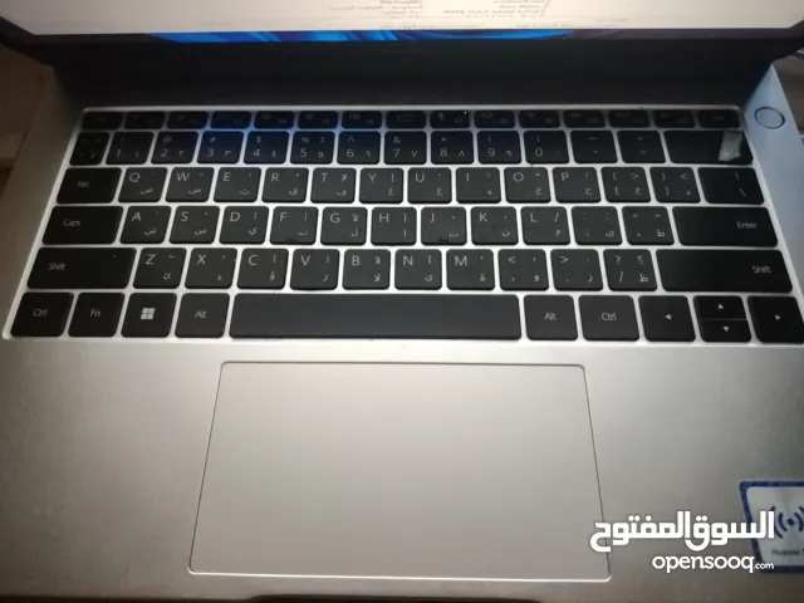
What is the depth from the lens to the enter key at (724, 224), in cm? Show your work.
Opposite edges: (676, 226), (772, 226)
Real size parallel to the image plane ~ 3.6 cm
Size in the image = 772 - 676 = 96 px
Focal length ~ 560 px
Distance = focal length * real size / size in the image = 560 * 3.6 / 96 = 21.0 cm
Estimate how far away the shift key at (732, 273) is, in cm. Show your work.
Opposite edges: (659, 271), (787, 271)
Real size parallel to the image plane ~ 4.6 cm
Size in the image = 787 - 659 = 128 px
Distance = focal length * real size / size in the image = 560 * 4.6 / 128 = 20.1 cm
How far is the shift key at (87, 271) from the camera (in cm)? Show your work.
Opposite edges: (32, 269), (131, 268)
Real size parallel to the image plane ~ 3.7 cm
Size in the image = sqrt((131 - 32)**2 + (269 - 268)**2) = 99 px
Distance = focal length * real size / size in the image = 560 * 3.7 / 99 = 20.9 cm
